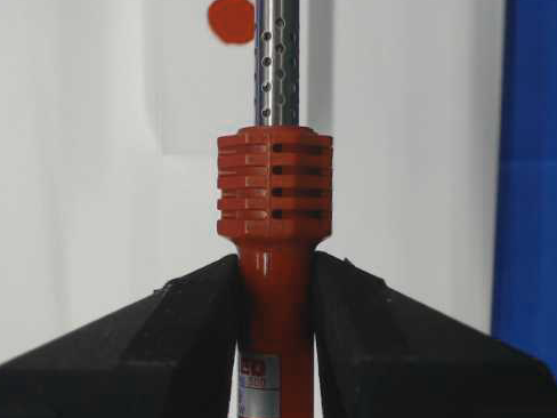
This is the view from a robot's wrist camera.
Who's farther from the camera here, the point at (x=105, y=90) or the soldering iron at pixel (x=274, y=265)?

the point at (x=105, y=90)

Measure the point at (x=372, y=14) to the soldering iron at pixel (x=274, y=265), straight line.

around 18.5 cm

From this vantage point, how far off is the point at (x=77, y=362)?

around 8.3 cm

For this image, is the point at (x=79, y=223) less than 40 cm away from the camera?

yep

